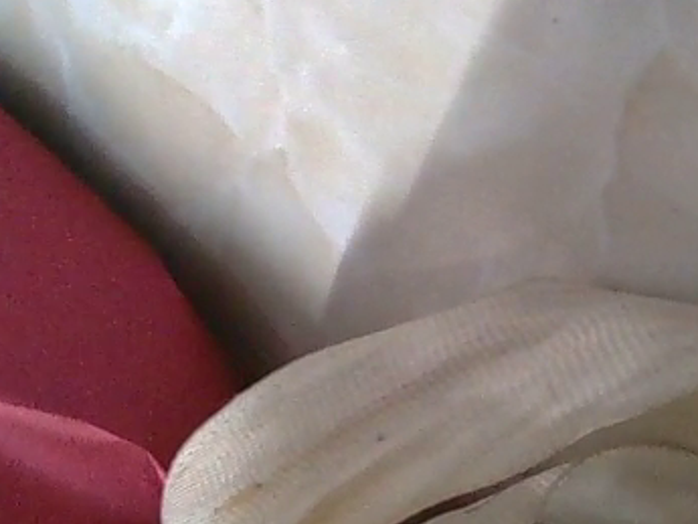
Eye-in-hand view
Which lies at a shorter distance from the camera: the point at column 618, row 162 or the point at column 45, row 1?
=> the point at column 618, row 162
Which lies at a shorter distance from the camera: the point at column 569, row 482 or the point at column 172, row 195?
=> the point at column 569, row 482
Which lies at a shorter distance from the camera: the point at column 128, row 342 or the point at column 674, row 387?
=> the point at column 674, row 387
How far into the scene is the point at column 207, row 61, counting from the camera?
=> 96 mm
